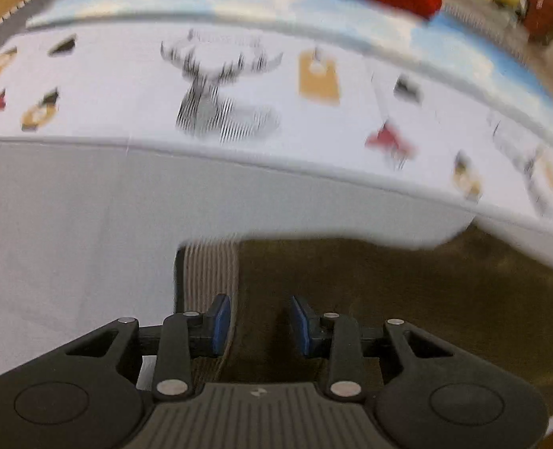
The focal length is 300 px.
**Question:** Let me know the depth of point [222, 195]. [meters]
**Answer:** About 0.285 m.

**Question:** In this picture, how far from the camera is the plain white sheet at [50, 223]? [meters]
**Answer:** About 0.233 m.

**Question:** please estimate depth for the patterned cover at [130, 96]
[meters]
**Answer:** About 0.322 m.

